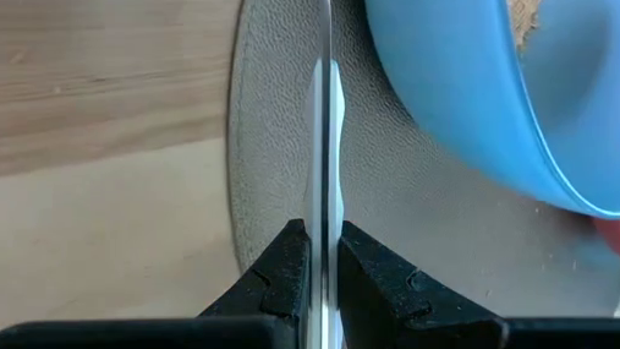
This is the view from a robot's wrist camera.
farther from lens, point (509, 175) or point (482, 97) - Point (509, 175)
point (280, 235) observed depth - 9.5 cm
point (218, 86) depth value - 12.3 cm
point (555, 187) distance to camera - 11.3 cm
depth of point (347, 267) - 8.4 cm
